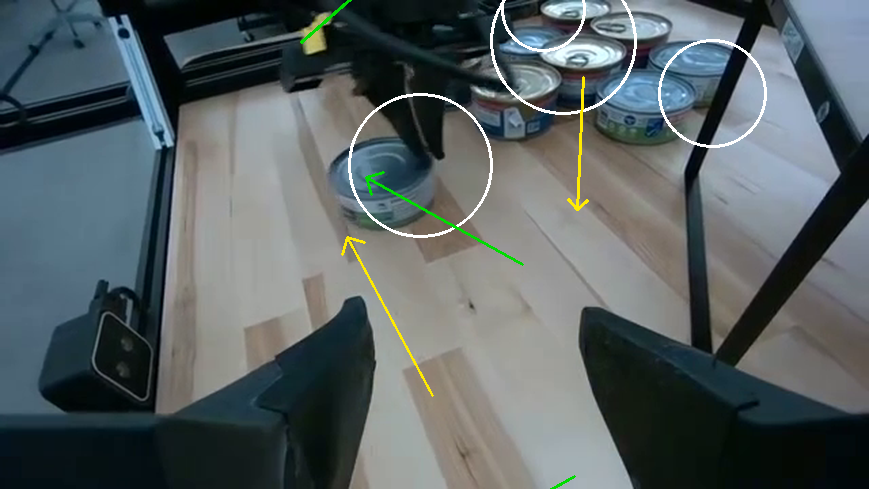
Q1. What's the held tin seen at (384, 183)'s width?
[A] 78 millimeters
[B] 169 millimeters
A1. A

